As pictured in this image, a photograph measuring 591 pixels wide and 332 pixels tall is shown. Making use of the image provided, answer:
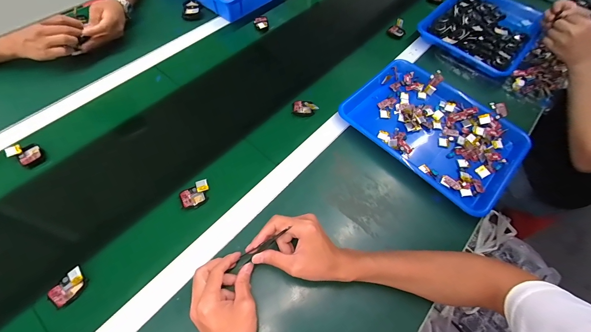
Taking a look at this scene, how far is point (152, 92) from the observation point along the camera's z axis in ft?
2.06

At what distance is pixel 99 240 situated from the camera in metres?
0.78

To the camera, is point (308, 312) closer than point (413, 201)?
Yes

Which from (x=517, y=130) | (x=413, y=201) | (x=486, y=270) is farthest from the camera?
(x=517, y=130)

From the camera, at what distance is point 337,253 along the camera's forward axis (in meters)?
0.39

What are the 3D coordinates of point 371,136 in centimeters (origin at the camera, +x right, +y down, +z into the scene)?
(14.8, -5.7, 53.1)

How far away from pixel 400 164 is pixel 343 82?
27.8 centimetres

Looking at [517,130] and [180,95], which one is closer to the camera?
[517,130]

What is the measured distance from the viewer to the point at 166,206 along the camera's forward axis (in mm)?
465

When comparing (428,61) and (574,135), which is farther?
(428,61)

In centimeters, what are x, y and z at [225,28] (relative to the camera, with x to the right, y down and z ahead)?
(-18.6, -36.9, 73.0)

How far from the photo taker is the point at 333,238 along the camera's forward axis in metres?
0.47

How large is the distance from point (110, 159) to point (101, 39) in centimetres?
33.2

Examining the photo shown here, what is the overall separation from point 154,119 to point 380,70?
2.146ft

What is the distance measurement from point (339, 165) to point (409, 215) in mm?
155

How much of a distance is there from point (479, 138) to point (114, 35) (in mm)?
839

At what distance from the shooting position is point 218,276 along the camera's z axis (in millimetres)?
365

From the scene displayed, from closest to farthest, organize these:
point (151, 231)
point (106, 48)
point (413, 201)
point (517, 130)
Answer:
point (151, 231)
point (413, 201)
point (517, 130)
point (106, 48)

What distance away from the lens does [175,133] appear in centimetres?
84.4

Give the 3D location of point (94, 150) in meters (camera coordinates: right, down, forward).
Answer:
(-0.561, -0.044, 0.763)

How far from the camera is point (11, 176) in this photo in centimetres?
49.0

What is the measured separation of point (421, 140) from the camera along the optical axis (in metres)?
0.55

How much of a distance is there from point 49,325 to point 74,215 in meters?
0.46
